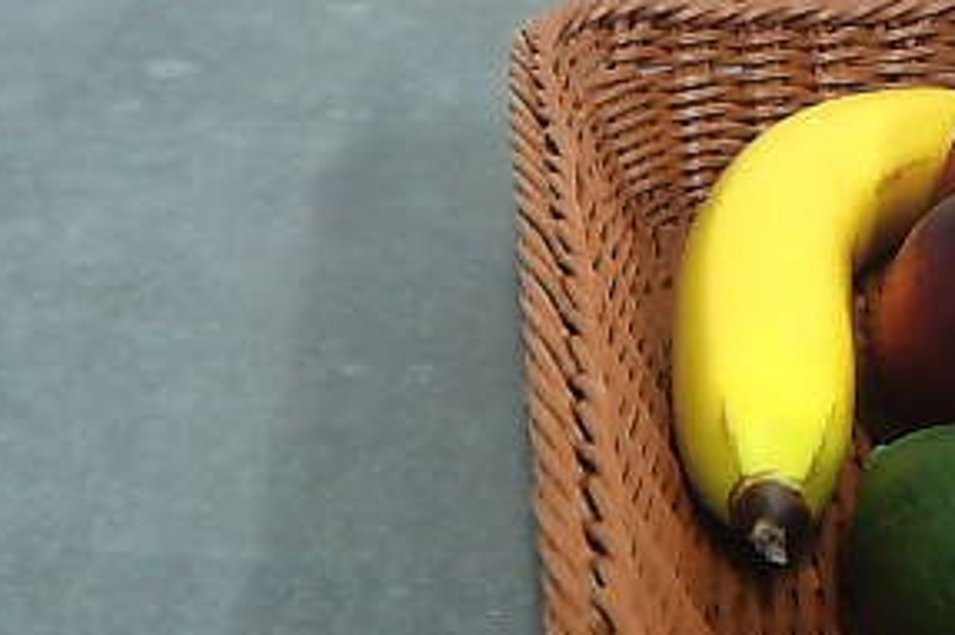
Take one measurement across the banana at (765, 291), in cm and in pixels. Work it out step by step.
True size ~ 4.0 cm
Edges: (681, 262), (853, 323)
Size in pixels = sqrt((853 - 681)**2 + (323 - 262)**2) = 182 px
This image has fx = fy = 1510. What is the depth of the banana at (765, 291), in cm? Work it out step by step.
Distance from the camera = focal length * true size / size in pixels = 1510 * 4.0 / 182 = 33.2 cm
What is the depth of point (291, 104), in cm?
51.9
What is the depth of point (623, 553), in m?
0.228
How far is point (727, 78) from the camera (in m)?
0.426
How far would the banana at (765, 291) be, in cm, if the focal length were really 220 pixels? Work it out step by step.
Distance from the camera = focal length * true size / size in pixels = 220 * 4.0 / 182 = 4.8 cm
